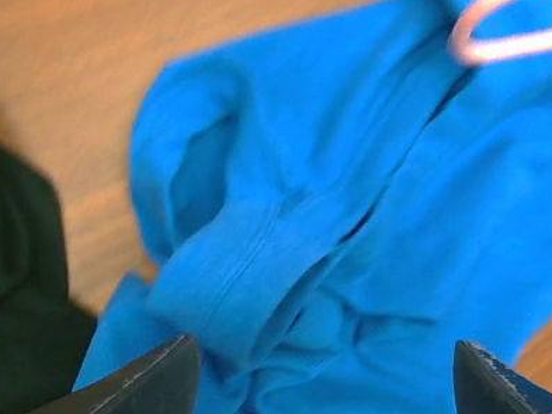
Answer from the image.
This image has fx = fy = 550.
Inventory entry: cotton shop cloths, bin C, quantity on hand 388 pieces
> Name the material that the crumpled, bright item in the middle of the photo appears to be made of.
Fabric
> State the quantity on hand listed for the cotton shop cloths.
388 pieces
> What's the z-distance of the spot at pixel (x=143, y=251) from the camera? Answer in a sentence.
Judging by eye, the spot at pixel (x=143, y=251) is 25.8 cm from the camera.
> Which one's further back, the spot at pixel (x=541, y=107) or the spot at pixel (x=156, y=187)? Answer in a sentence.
When the spot at pixel (x=541, y=107) and the spot at pixel (x=156, y=187) are compared by camera distance, the farther is the spot at pixel (x=541, y=107).
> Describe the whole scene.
A crumpled blue cloth lies across a brown, wood-like surface, with a dark item at the left edge and part of a pale pink curved object at the top right. Two dark gripper fingertips reach in from the bottom corners.
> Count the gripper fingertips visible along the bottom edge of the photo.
Two
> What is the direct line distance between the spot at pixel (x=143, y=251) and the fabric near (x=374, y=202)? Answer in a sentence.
Measured in 3D, the distance from the spot at pixel (x=143, y=251) to the fabric near (x=374, y=202) is 10.6 cm.
